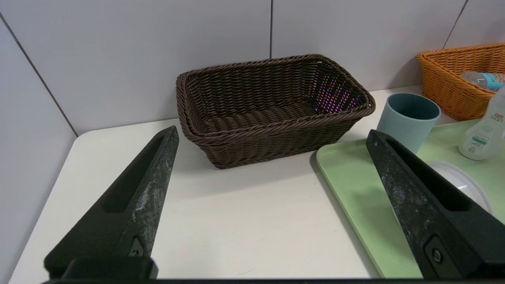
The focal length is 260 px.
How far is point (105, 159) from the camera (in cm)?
45.0
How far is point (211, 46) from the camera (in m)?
0.451
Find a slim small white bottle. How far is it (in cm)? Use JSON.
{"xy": [483, 137], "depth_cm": 39.6}
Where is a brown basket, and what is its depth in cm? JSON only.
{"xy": [267, 109], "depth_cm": 53.4}
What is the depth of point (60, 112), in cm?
46.7
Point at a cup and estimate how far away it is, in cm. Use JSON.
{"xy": [400, 118], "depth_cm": 35.0}
